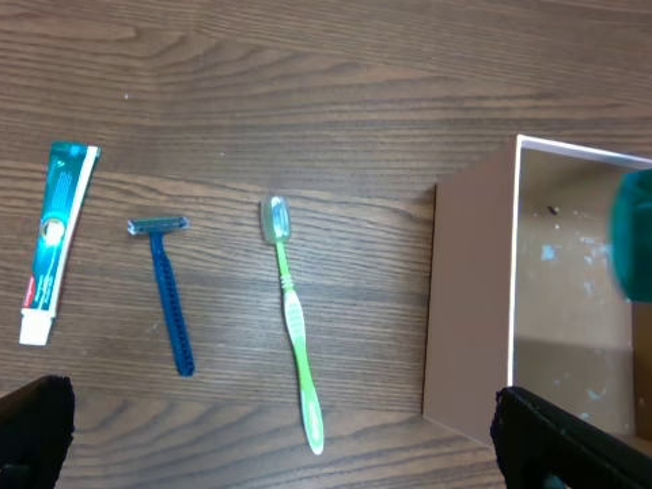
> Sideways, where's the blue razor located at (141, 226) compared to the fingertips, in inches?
Around 3.8 inches left.
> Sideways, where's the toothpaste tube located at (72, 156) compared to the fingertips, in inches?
Around 5.9 inches left.
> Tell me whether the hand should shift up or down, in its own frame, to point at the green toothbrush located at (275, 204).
Go down.
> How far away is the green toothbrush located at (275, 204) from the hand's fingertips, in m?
I estimate 0.231 metres.
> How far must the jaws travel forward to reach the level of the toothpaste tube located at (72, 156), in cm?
24.2 centimetres in the pointing direction.
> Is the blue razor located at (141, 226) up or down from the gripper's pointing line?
It's down in the gripper's frame.
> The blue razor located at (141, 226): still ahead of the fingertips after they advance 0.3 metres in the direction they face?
No.
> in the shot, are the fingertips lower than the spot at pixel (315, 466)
No.
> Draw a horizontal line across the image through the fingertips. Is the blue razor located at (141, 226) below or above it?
The blue razor located at (141, 226) appears above the fingertips in the image.
